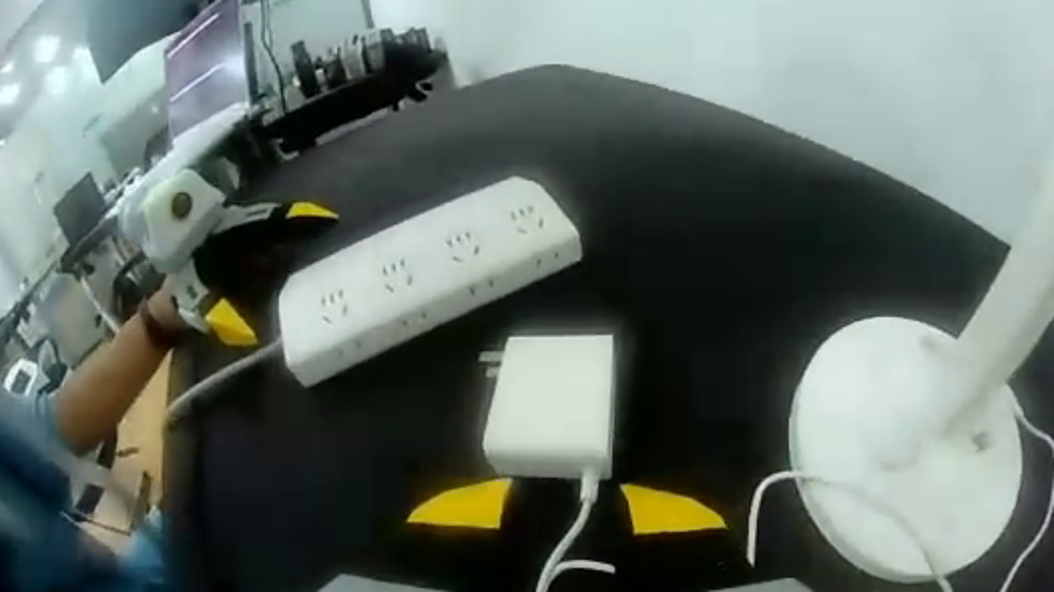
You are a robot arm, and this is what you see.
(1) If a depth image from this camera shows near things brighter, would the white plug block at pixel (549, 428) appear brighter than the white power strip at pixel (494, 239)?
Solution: yes
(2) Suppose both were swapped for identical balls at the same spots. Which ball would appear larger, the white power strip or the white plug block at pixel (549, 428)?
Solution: the white plug block
